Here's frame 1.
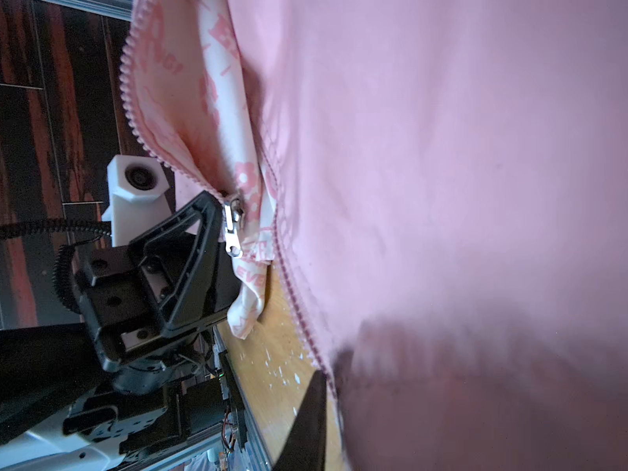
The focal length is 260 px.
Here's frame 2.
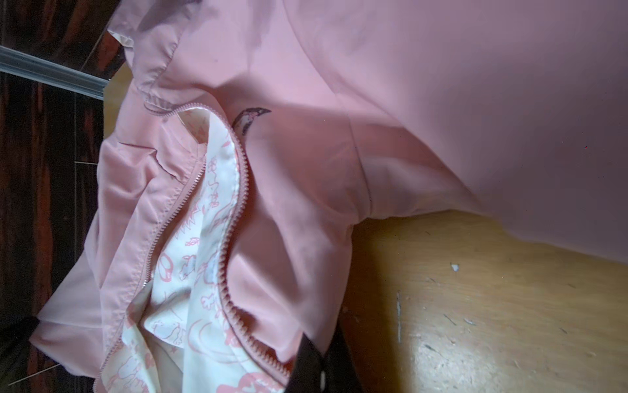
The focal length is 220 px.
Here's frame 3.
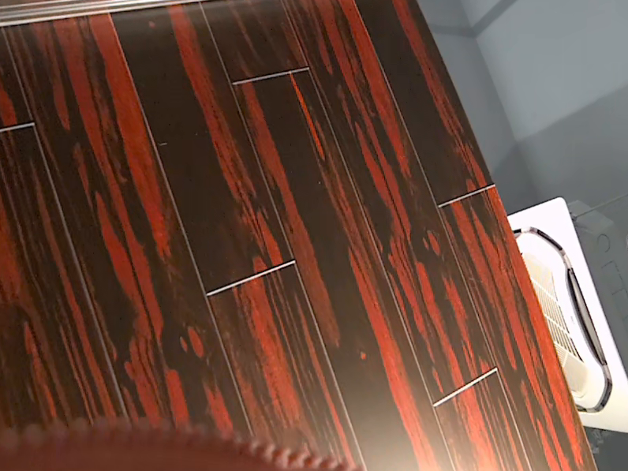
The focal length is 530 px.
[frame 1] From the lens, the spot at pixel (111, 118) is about 67.0 centimetres away.
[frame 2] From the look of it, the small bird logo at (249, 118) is 15.6 centimetres from the camera.
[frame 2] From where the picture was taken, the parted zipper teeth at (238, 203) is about 12.0 centimetres away.
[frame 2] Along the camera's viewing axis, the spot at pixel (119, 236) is 25.7 centimetres out.
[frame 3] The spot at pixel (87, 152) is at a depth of 61.0 centimetres.
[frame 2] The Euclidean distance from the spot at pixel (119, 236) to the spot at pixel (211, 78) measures 21.0 centimetres.
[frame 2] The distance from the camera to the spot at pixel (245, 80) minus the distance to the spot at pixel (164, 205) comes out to -4.2 centimetres.
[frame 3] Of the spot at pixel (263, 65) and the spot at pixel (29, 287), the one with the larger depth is the spot at pixel (263, 65).
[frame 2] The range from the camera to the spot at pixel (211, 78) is 18.7 centimetres.
